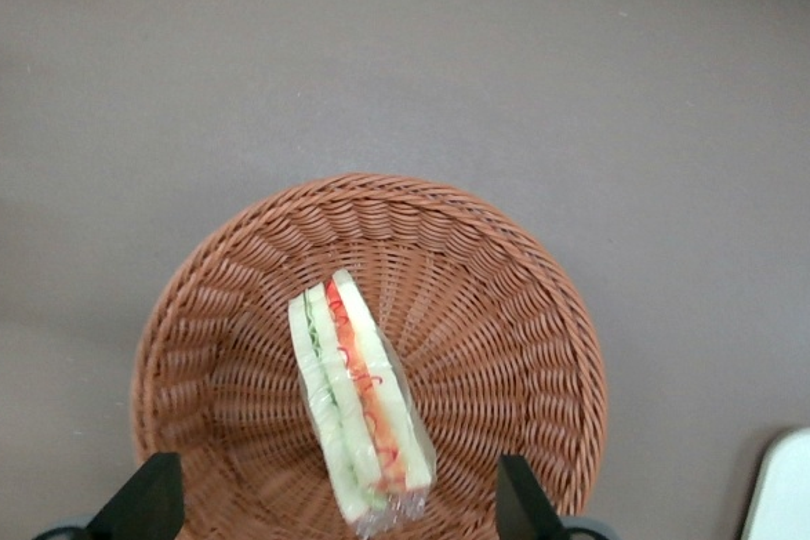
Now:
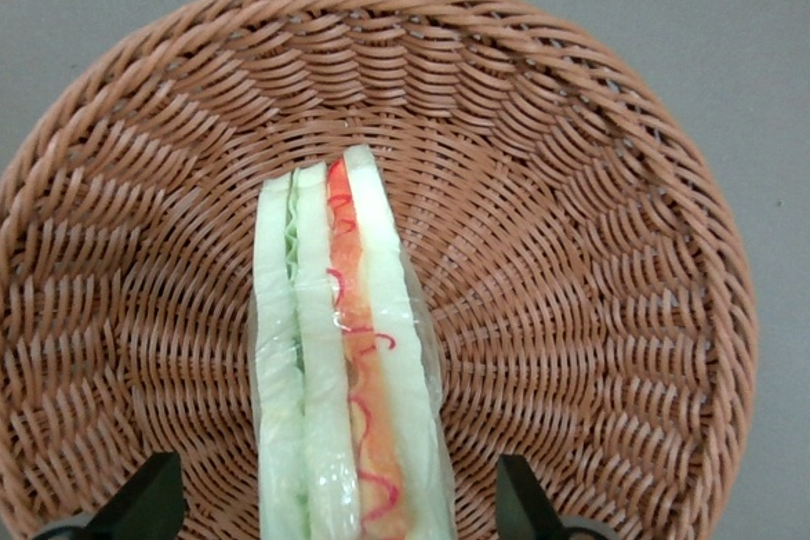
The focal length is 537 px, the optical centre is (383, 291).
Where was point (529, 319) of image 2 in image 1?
[467, 349]
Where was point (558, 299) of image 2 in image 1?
[483, 332]
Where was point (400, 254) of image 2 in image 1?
[376, 331]
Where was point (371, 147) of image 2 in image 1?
[347, 266]
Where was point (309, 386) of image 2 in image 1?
[342, 411]
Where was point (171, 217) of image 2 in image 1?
[234, 333]
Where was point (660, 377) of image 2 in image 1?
[552, 367]
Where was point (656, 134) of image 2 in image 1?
[504, 232]
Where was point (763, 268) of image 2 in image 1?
[611, 283]
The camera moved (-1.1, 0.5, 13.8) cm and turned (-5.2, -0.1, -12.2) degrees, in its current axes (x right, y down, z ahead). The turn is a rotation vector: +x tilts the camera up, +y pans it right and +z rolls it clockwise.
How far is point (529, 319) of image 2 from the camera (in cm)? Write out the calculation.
In image 1: (467, 349)
Lens distortion: small
Without the rotation = (467, 349) rotated by (5.2, 0.1, 12.2) degrees = (458, 317)
Shift in x = 458 − 529 = -71 px
Pixels from centre = 458 − 383 = 75 px
Depth = (focal length × move right − pixels from centre × move ahead) ÷ shift = (537 × (-1.1) − 75 × 13.8) ÷ (-71) = (-590.7 − 1035) ÷ (-71) = -1625.7 ÷ (-71) = 22.9 cm
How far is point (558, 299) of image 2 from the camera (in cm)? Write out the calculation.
In image 1: (483, 332)
Lens distortion: small
Without the rotation = (483, 332) rotated by (5.2, 0.1, 12.2) degrees = (478, 304)
Shift in x = 478 − 558 = -80 px
Pixels from centre = 478 − 383 = 95 px
Depth = (focal length × move right − pixels from centre × move ahead) ÷ shift = (537 × (-1.1) − 95 × 13.8) ÷ (-80) = (-590.7 − 1311) ÷ (-80) = -1901.7 ÷ (-80) = 23.8 cm
